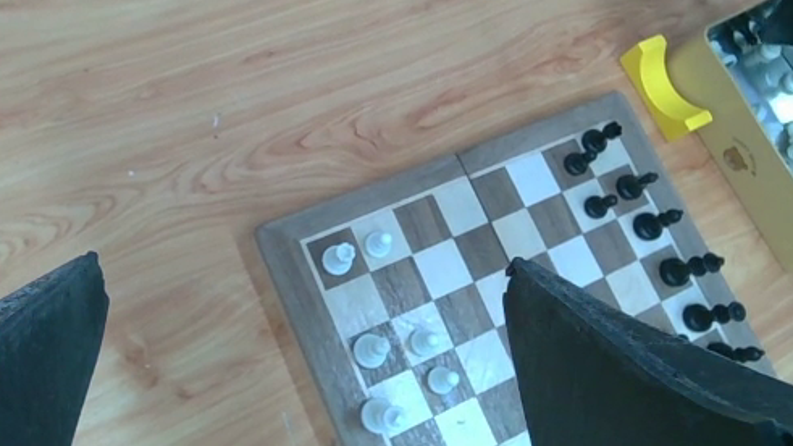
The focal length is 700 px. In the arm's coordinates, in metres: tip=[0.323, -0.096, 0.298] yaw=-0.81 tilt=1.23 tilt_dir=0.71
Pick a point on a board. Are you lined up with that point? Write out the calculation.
Board: pixel (477, 209)
Spot straight below the gripper: (231, 377)
Gap right in the image ≈ 0.151 m
Gap up in the image ≈ 0.106 m
Image right, in the arm's axes = (cos(yaw), sin(yaw)) = (cos(-0.81), sin(-0.81)) = (0.689, -0.724)
Image up, in the arm's axes = (-sin(yaw), cos(yaw)) = (0.724, 0.689)
Move = gap right · image right + gap up · image up = 0.151 · (0.689, -0.724) + 0.106 · (0.724, 0.689) = (0.181, -0.036) m
New position = tip + move = (0.323, -0.096) + (0.181, -0.036) = (0.504, -0.132) m
Length of the move = √(0.181² + (-0.036)²) = 0.185 m
Lined up (within 0.02 m)? 0.185 ≥ 0.02, so no
